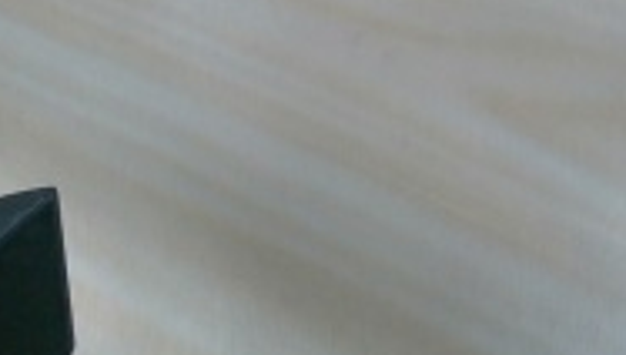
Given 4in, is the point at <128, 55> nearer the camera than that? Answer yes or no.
no
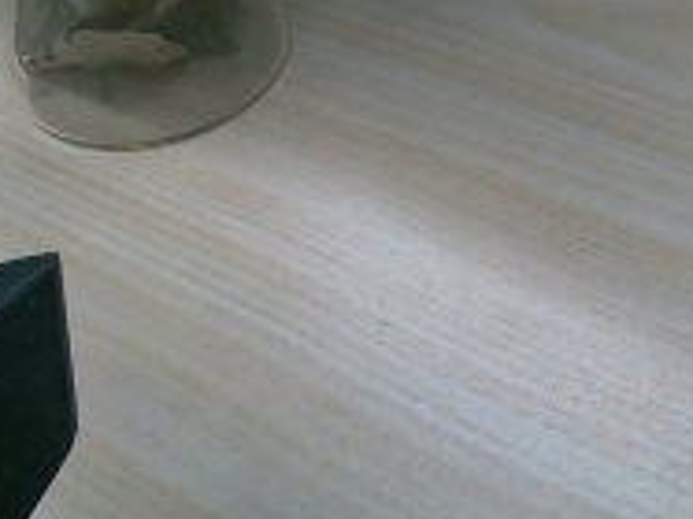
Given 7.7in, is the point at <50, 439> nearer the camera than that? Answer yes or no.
yes
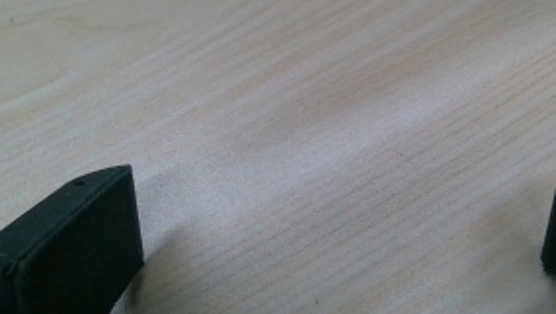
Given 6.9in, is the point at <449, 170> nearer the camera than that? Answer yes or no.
yes
